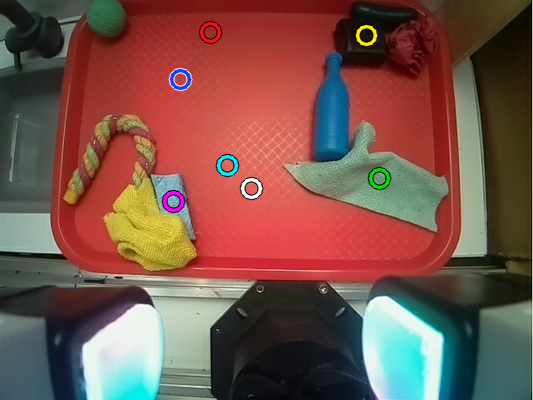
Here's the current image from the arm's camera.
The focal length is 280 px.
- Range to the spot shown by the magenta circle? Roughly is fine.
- 25 cm
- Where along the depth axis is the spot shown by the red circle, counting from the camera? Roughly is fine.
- 29 cm
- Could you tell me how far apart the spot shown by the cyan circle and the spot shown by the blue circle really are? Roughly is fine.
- 10 cm
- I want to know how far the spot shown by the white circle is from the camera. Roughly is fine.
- 28 cm
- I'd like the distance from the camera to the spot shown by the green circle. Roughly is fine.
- 27 cm
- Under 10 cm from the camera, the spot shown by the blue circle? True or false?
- false
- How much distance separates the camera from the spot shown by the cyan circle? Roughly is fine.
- 28 cm
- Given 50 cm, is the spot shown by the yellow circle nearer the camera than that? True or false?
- true
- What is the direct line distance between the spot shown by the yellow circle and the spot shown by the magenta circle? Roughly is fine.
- 26 cm
